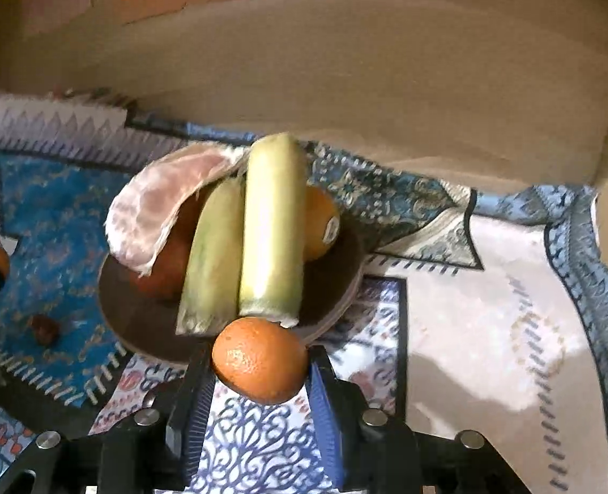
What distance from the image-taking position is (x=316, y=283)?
0.222 m

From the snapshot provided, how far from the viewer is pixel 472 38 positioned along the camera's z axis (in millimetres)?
219

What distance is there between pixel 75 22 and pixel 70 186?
219 mm

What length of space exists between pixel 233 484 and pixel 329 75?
317mm

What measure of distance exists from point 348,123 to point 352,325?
19.7 cm

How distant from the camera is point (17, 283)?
23.0cm

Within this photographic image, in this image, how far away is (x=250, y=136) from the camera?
0.322 m

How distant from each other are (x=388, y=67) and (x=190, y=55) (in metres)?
0.194

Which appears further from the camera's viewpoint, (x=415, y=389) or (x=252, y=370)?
(x=415, y=389)

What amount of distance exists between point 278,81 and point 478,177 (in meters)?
0.218

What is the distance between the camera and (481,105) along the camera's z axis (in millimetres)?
256

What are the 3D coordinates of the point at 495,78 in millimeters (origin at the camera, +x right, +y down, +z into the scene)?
(179, -155, 234)

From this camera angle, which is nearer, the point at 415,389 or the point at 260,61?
the point at 415,389

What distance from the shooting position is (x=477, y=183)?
0.989ft

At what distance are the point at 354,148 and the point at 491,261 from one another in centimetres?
16.9

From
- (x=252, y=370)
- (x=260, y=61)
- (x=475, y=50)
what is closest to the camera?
(x=252, y=370)

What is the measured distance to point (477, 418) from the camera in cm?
15.2

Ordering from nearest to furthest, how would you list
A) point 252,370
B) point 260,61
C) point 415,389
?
1. point 252,370
2. point 415,389
3. point 260,61

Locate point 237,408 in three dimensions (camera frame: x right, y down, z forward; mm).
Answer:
(-34, 87, 161)

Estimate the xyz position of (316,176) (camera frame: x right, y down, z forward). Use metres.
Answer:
(0.013, -0.072, 0.332)

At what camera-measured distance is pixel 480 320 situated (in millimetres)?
207

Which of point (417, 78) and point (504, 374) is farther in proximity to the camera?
point (417, 78)

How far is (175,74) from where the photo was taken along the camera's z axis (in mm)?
300
